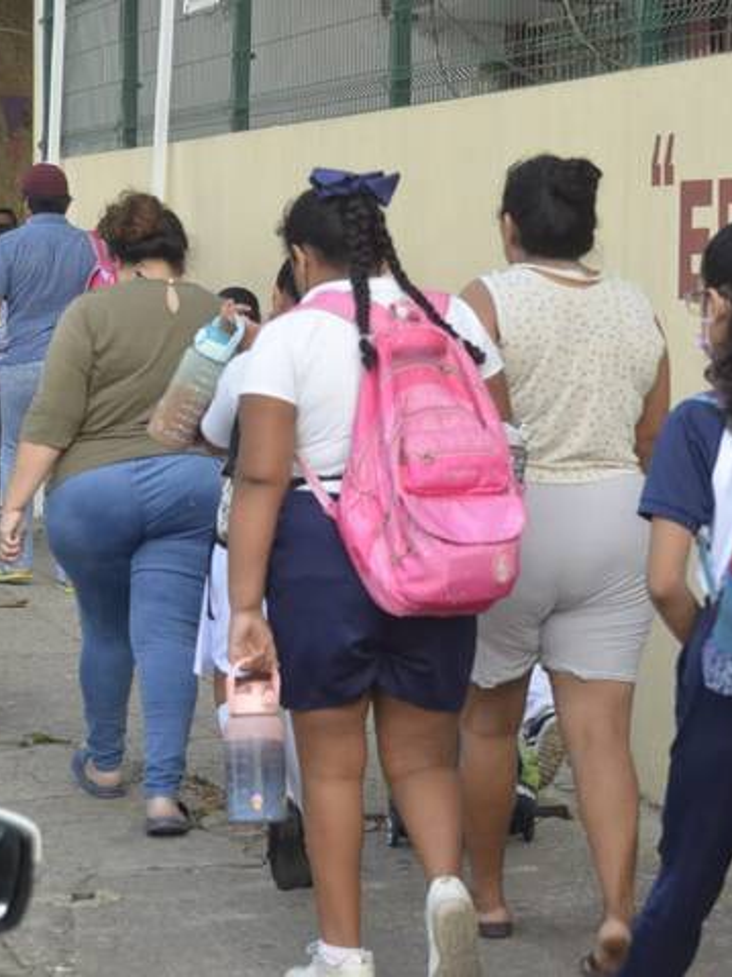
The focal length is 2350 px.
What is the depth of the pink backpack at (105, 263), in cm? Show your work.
Opposite edges: (95, 230), (94, 290)
Actual size ~ 27.5 cm
Apparent size = sqrt((95 - 94)**2 + (290 - 230)**2) = 60 px
Depth = focal length * actual size / apparent size = 2350 * 27.5 / 60 = 1077.1 cm
